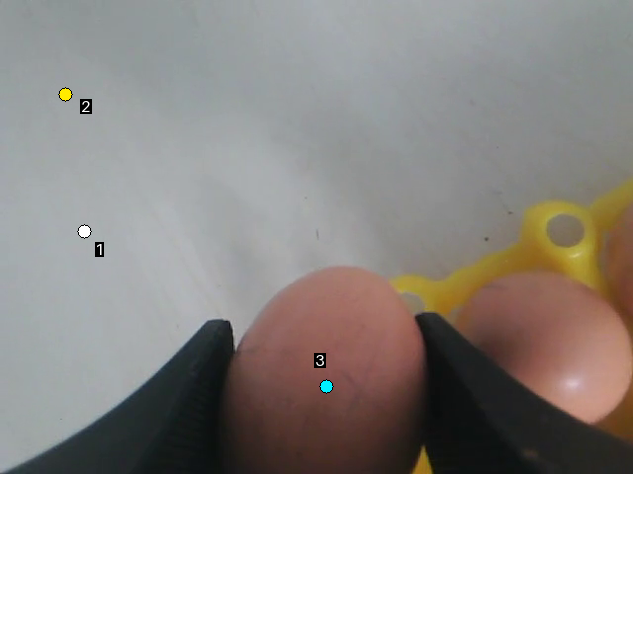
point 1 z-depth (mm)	231
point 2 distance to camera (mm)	255
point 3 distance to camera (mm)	88
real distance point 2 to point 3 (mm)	232
